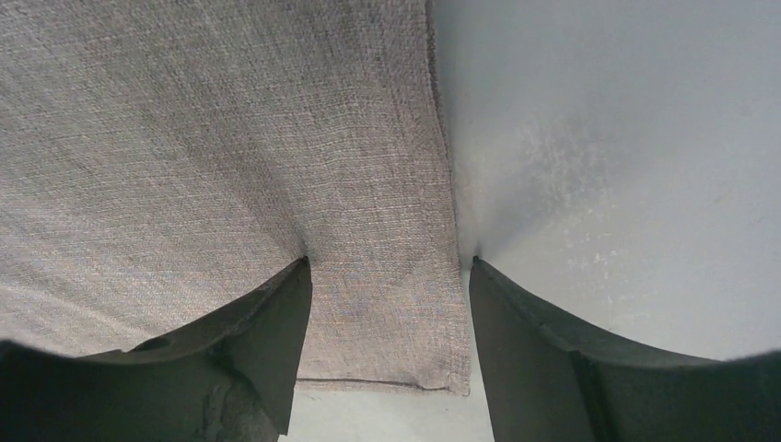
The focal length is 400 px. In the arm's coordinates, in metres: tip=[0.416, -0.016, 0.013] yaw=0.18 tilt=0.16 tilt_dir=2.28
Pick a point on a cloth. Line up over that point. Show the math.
Cloth: at (223, 135)
Where the gripper would land: (390, 261)
Error right in the picture ≈ -0.048 m
Error up in the picture ≈ 0.053 m
Picture right, in the arm's axes = (cos(yaw), sin(yaw)) = (cos(0.18), sin(0.18)) = (0.984, 0.179)
Picture up, in the arm's axes = (-sin(yaw), cos(yaw)) = (-0.179, 0.984)
Move = error right · picture right + error up · picture up = -0.048 · (0.984, 0.179) + 0.053 · (-0.179, 0.984) = (-0.057, 0.044) m
Goal = tip + move = (0.416, -0.016) + (-0.057, 0.044) = (0.359, 0.028) m
Length of the move = √((-0.057)² + 0.044²) = 0.072 m
Lined up already (within 0.02 m)? 0.072 ≥ 0.02, so no
